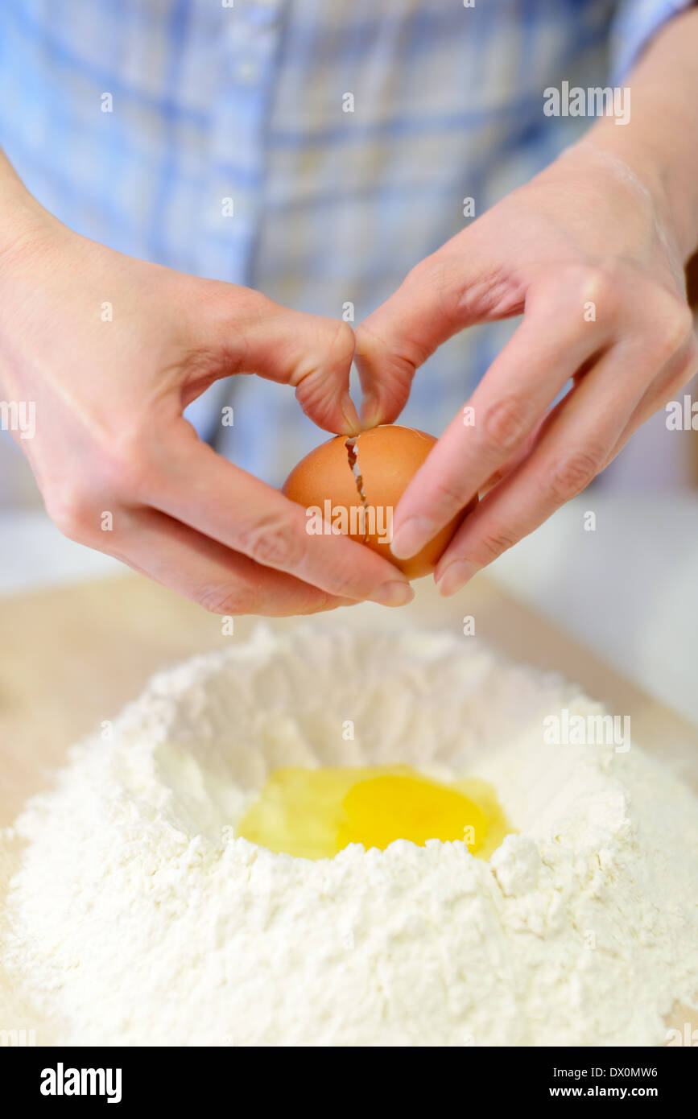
Does the brown egg near [377, 489] surpass 10 centimetres in width?

No.

what depth is the brown egg near [377, 489] at

Approximately 40.3 centimetres.

